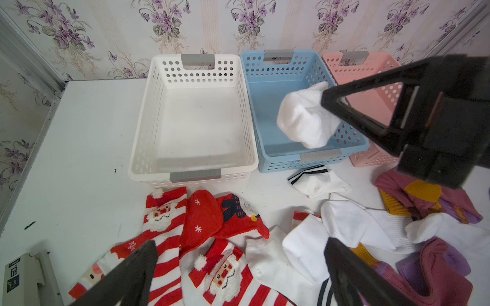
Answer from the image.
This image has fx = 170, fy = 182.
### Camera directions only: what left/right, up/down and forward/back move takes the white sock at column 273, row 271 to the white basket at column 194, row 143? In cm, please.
15.7cm to the left; 19.6cm up; 11.6cm forward

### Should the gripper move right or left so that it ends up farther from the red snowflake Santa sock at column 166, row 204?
right

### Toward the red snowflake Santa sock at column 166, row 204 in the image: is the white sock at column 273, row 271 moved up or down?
up

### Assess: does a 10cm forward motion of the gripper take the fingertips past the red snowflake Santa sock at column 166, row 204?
no

